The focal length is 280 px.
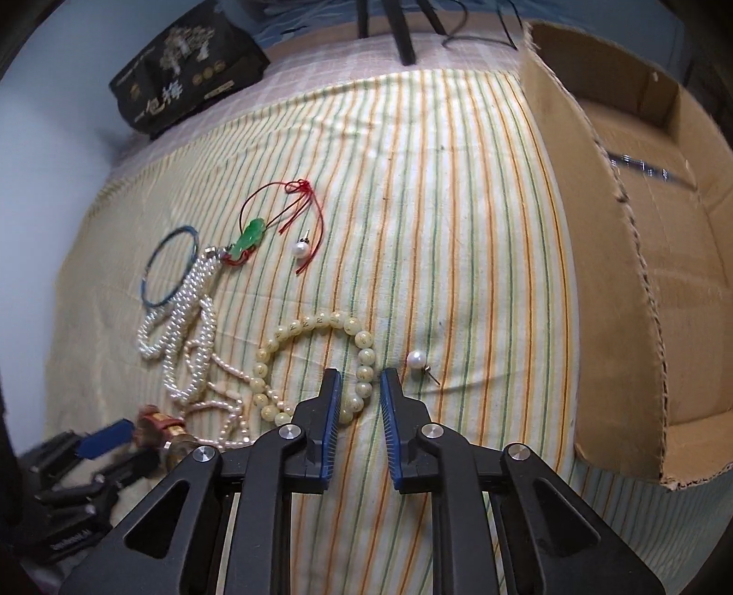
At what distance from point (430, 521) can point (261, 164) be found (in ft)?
0.80

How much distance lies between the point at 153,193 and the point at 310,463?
1.039ft

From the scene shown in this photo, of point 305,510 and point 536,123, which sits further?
point 536,123

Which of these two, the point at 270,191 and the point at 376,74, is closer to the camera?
the point at 270,191

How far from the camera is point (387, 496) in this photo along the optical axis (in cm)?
10.1

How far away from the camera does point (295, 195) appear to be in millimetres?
165

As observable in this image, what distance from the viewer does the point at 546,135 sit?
0.12 m

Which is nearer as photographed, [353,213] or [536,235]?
[536,235]

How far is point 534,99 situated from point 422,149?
0.267 feet

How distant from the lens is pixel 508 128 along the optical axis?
14.5 centimetres

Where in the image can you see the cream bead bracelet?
[362,362]

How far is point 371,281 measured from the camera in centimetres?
13.3

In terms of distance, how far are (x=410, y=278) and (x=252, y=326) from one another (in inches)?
3.35

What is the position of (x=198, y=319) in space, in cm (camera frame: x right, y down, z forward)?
(-10.5, 1.3, 15.6)

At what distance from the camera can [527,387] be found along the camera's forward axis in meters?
0.10

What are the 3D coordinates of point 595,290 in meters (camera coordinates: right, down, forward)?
(0.085, -0.003, 0.080)

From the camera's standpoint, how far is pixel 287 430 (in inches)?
2.96

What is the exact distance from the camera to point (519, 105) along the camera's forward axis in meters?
0.15
